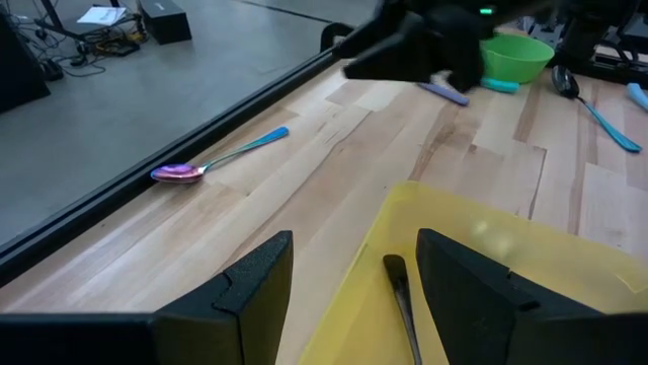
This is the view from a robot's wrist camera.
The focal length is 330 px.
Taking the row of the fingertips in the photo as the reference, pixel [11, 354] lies below it.
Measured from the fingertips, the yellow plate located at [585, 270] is 0.281m away.
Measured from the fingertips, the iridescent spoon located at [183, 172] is 0.296m away.
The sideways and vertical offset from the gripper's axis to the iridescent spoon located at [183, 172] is 0.166m left and 0.052m down.
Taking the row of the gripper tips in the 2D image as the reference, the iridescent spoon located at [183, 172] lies above it.
